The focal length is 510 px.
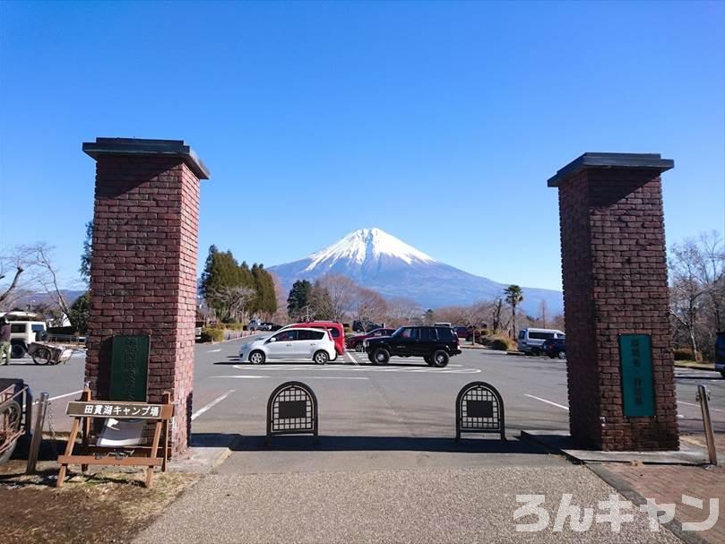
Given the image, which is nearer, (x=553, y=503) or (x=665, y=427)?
(x=553, y=503)

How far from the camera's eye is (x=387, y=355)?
2319cm

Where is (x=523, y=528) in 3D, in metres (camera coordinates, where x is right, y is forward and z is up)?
(1.43, 4.56, -2.27)

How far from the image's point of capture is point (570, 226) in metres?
7.83

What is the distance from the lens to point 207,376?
668 inches

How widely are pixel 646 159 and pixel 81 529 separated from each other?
8041 mm

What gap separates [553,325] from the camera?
71525mm

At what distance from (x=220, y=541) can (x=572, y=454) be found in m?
4.61

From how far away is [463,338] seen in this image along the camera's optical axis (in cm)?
5182

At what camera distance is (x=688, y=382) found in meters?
19.5

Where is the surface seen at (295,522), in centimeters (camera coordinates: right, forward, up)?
(-60, 459, -224)

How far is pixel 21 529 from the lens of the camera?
4.46m

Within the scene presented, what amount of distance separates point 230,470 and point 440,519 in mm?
2760

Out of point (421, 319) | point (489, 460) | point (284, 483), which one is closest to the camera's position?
point (284, 483)

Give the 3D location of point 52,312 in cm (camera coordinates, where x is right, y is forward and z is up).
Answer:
(-3577, 5931, -466)

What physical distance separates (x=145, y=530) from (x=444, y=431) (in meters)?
5.36

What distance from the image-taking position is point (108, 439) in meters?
6.11

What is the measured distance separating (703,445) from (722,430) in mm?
2392

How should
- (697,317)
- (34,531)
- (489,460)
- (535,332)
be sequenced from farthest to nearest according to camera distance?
(697,317) → (535,332) → (489,460) → (34,531)

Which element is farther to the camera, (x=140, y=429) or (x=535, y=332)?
(x=535, y=332)

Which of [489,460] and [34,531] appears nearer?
[34,531]

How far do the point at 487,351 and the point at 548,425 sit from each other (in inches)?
1147

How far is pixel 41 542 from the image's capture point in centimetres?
423
